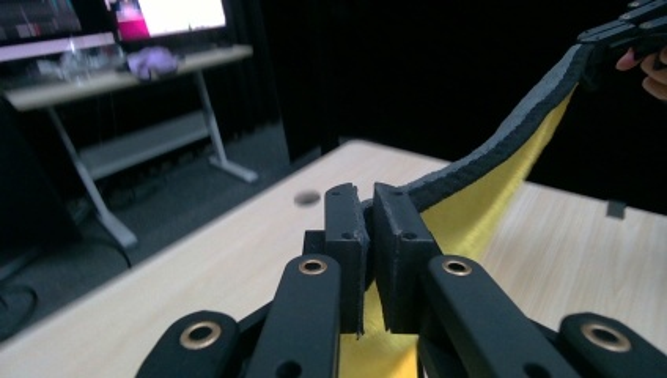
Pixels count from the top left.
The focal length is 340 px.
<question>Distance of point (x=112, y=257) relative to point (x=109, y=40)? (Unit: m)</question>
<answer>That's roughly 1.13 m.</answer>
<question>Let me know the depth of point (x=109, y=40). (Unit: m)</question>
<answer>Estimated at 1.78 m.</answer>
<question>Between point (x=644, y=232) and point (x=227, y=139), what's closest to the camera?</question>
<answer>That's point (x=644, y=232).</answer>
